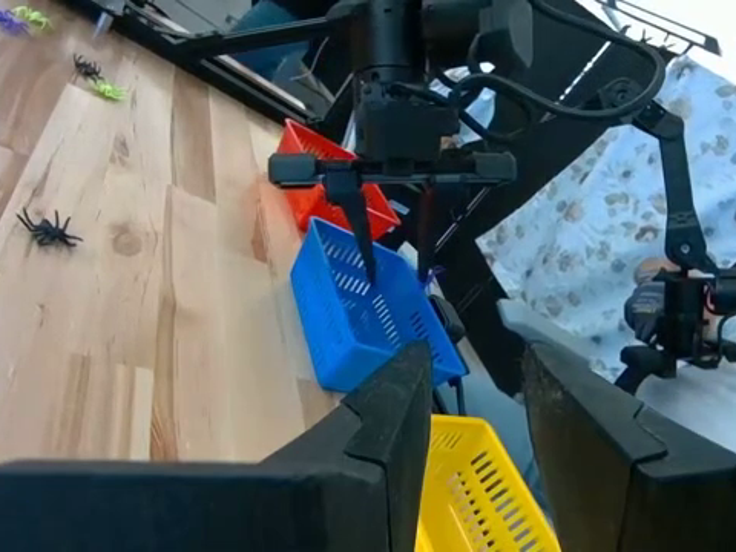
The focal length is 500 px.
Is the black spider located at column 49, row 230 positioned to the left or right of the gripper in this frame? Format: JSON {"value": "left"}
